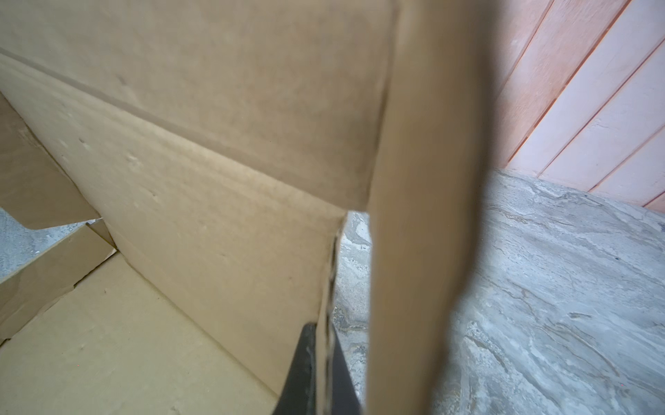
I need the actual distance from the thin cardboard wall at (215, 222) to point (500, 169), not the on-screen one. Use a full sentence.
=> Between the thin cardboard wall at (215, 222) and point (500, 169), the distance is 464mm.
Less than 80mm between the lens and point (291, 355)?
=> No
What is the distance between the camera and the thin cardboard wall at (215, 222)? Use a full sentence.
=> In camera coordinates, the thin cardboard wall at (215, 222) has a depth of 94mm.
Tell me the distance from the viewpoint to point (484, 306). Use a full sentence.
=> From the lens, point (484, 306) is about 253mm away.
